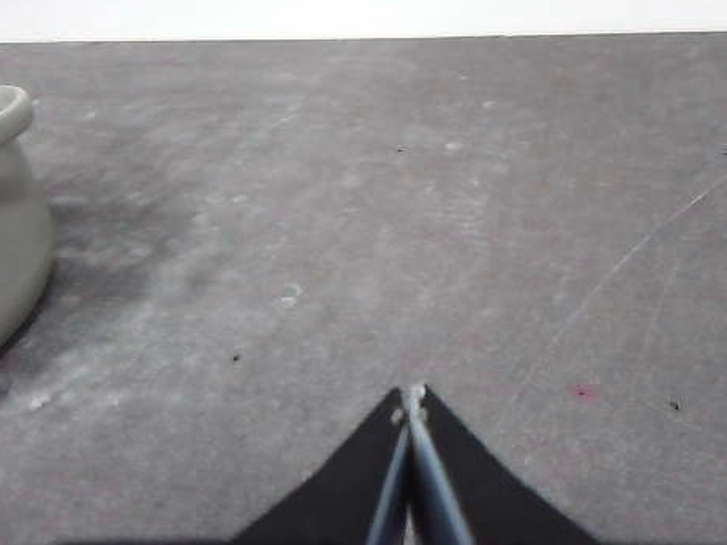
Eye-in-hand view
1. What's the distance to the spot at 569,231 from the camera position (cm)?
40.1 centimeters
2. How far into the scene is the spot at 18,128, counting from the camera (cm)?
29.5 centimeters
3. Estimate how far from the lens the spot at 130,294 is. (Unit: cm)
39.6 centimeters
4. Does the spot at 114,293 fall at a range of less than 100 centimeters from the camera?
yes
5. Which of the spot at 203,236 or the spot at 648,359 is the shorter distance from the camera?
the spot at 648,359
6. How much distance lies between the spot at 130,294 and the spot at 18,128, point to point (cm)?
12.3 centimeters
